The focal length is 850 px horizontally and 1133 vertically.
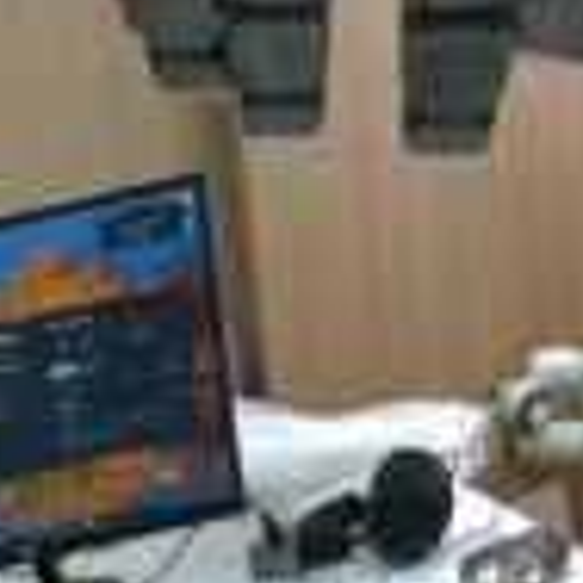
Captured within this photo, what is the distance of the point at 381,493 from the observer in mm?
1064

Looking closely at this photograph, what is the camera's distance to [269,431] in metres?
1.121

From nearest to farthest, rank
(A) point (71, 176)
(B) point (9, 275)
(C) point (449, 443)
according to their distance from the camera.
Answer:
(B) point (9, 275), (C) point (449, 443), (A) point (71, 176)

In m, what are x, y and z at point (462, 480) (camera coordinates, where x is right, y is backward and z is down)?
(0.248, -1.267, 0.212)

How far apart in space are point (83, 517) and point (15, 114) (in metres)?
1.823

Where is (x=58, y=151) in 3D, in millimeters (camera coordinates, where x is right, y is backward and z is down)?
(-733, -2660, -328)

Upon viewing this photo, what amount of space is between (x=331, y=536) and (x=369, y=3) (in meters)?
1.809

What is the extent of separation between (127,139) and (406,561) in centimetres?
188.3

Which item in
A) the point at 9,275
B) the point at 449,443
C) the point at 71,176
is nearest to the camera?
the point at 9,275

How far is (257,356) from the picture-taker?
104.65 inches

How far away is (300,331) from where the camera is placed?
8.566 ft

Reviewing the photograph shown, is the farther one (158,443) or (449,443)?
(449,443)

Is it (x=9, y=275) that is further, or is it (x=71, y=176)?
(x=71, y=176)

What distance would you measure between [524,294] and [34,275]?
2156 mm

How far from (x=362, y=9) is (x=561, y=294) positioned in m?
0.982

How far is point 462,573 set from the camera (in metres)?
0.887

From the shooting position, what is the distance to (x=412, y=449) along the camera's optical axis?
3.641 ft

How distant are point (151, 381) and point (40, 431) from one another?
0.147 m

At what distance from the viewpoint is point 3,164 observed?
261.9 centimetres

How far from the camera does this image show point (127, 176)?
8.903ft

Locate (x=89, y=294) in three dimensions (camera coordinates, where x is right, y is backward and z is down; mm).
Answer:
(-252, -1046, 3)

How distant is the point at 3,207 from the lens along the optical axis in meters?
2.619
